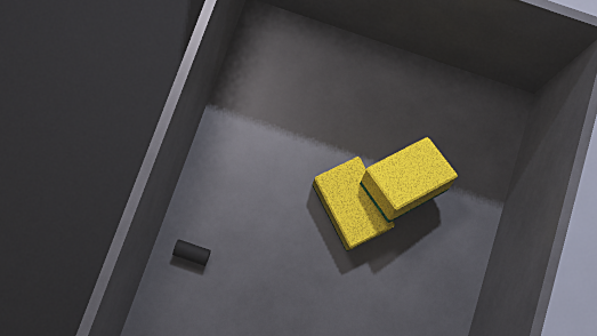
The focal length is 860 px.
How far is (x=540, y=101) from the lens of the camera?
3.414 feet

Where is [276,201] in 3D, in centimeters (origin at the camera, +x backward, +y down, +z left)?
(-102.8, 4.0, 2.6)

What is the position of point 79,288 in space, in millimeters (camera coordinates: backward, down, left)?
(-993, 139, 252)

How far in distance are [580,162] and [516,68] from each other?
220 millimetres

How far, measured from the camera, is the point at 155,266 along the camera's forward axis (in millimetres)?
1001

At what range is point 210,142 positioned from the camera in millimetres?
1038

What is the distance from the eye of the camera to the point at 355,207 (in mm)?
995

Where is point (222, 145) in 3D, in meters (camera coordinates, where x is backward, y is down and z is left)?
(-1.038, -0.027, 0.092)

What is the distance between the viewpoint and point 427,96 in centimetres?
107.1

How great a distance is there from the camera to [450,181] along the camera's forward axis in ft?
3.228

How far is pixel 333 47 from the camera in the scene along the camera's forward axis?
1076mm

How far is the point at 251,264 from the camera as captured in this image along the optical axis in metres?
1.010

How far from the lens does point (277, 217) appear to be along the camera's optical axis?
102.4 cm
